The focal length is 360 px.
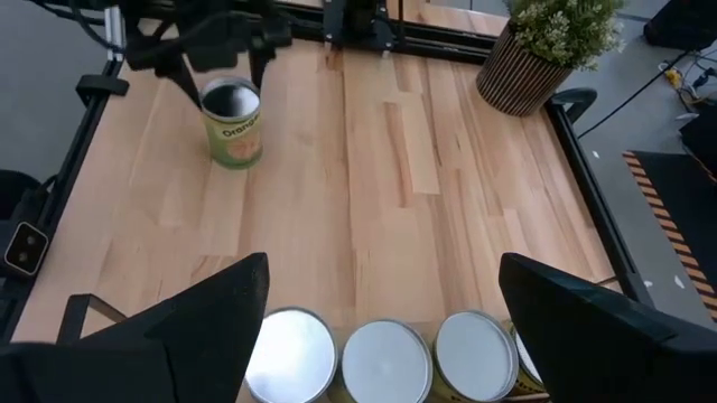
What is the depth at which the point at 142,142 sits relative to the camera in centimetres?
47.3

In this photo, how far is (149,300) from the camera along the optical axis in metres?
0.38

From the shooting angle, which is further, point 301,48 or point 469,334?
point 301,48

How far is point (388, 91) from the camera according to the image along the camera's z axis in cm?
61.9

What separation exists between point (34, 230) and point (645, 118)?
2924mm

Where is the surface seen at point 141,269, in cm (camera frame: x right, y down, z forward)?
(-23.4, 7.2, 39.3)

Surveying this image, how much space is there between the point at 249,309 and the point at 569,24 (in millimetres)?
599

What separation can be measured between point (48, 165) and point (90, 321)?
47.1cm

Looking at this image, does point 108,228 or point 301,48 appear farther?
point 301,48

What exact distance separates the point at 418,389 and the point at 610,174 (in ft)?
6.98

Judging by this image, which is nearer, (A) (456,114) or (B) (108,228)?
(B) (108,228)

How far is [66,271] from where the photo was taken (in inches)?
14.79

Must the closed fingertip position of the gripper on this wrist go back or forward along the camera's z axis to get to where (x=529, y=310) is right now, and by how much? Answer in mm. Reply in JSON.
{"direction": "back", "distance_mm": 17}

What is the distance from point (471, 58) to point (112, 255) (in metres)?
0.67

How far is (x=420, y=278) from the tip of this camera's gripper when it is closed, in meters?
0.36

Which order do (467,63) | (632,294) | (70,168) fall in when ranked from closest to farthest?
1. (70,168)
2. (632,294)
3. (467,63)

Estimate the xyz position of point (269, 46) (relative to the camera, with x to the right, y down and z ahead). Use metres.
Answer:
(-0.101, -0.182, 0.419)

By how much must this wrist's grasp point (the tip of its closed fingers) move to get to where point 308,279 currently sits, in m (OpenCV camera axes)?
(-0.066, 0.071, 0.317)

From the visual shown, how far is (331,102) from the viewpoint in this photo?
578 mm

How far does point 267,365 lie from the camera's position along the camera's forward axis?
9.73 inches

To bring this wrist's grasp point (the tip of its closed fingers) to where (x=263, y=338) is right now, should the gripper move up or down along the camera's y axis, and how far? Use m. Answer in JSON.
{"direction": "down", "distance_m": 0.077}

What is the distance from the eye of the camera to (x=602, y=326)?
0.226 ft

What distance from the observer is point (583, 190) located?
0.59 metres

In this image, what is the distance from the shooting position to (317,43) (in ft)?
2.12

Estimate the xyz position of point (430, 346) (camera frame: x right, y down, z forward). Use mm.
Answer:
(60, 115, 289)

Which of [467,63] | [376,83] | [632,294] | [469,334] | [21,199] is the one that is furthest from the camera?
[467,63]

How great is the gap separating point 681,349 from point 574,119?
770mm
